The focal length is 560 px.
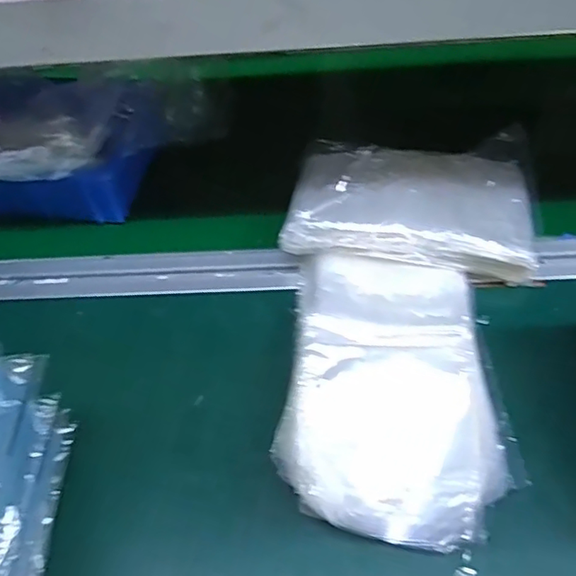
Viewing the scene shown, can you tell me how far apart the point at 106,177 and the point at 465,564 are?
0.37 metres

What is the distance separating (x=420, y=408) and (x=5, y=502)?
0.24 metres

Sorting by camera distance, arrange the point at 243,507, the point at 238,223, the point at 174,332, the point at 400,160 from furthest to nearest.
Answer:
the point at 238,223
the point at 400,160
the point at 174,332
the point at 243,507

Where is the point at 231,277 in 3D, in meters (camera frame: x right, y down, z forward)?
(-0.047, -0.008, 0.461)

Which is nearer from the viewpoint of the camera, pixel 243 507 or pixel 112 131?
pixel 243 507

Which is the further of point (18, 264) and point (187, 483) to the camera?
point (18, 264)

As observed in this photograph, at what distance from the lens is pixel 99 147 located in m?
0.43

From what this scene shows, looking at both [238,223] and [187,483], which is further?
[238,223]

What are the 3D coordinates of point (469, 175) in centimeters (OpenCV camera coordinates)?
(14.5, -9.0, 45.1)

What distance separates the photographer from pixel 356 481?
32.8cm

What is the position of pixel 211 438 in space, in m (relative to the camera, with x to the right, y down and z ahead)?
(-0.050, 0.098, 0.365)

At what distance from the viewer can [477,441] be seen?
1.117ft

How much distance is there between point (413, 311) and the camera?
0.39 meters

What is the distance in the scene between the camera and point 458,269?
0.42m

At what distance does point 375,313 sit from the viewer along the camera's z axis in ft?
1.28

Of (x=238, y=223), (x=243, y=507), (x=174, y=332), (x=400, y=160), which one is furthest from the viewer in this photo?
(x=238, y=223)

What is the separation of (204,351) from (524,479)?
0.22 metres

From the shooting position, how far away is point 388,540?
0.32 meters

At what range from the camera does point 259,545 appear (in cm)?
33.0

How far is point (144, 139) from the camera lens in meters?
0.44

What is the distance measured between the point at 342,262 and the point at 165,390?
15.6cm

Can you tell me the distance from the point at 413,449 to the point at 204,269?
0.22m

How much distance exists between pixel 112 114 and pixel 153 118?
0.098 feet
